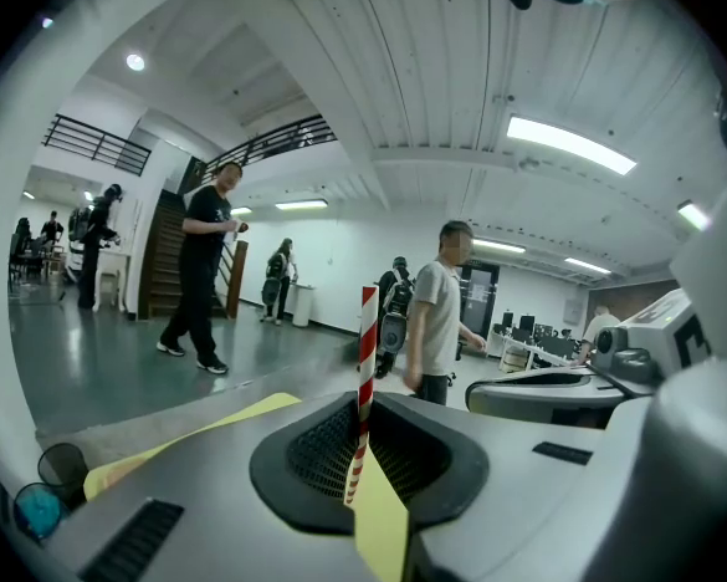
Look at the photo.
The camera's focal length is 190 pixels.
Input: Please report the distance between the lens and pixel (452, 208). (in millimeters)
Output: It's about 3075 millimeters away.
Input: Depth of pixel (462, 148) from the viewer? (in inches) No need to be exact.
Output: Approximately 68 inches.
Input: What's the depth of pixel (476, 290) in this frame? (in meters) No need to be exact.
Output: About 4.76 meters from the camera.
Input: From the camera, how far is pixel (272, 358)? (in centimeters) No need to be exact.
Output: Roughly 177 centimeters.
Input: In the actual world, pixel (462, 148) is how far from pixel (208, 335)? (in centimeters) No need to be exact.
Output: 309 centimeters
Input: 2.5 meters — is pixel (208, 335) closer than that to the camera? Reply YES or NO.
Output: YES.
